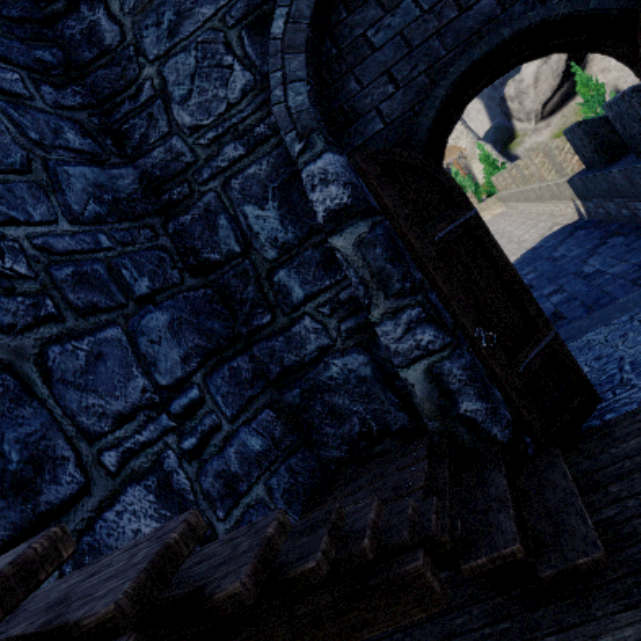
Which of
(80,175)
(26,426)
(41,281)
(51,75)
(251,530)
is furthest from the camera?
(51,75)

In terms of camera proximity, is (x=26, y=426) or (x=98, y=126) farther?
(x=98, y=126)

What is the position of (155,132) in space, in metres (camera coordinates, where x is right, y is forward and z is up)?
(-1.44, 4.34, 1.64)

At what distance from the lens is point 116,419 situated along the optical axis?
292 cm

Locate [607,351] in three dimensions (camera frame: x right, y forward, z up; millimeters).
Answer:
(2693, 5092, -263)

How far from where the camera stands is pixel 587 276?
799 cm

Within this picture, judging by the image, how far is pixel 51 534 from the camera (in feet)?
3.19

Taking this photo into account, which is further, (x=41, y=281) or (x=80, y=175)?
(x=80, y=175)

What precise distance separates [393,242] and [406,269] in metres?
0.25

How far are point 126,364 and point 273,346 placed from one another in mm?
1483

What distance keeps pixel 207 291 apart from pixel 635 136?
6814 mm

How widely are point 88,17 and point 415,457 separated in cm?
451

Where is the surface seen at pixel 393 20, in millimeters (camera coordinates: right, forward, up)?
(597, 4072, 2461)

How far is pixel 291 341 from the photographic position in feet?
14.6

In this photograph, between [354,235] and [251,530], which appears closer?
[251,530]

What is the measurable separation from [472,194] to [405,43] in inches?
1197

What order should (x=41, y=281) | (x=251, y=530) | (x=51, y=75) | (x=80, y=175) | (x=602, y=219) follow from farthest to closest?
(x=602, y=219), (x=51, y=75), (x=80, y=175), (x=41, y=281), (x=251, y=530)

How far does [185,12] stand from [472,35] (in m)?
2.34

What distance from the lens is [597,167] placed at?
397 inches

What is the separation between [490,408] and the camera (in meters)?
3.98

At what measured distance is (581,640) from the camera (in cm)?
254

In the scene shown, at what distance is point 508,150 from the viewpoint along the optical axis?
2483 inches

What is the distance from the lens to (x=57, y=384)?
2.68m
